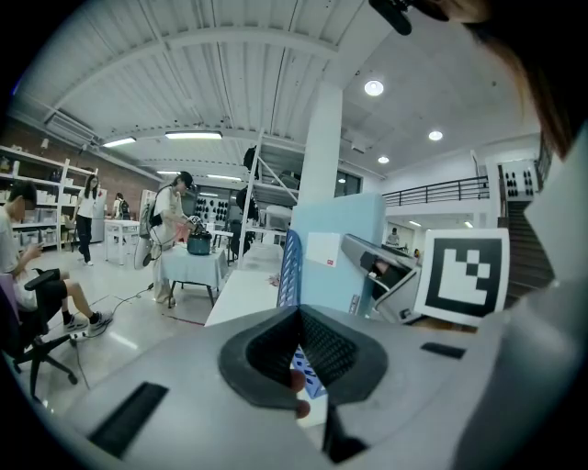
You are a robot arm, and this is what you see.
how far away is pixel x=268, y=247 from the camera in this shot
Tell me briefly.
Roughly 2.79 m from the viewpoint.

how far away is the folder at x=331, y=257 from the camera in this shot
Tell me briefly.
Roughly 0.23 m from the viewpoint.

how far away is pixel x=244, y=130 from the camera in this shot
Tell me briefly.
Roughly 2.30 m from the viewpoint.

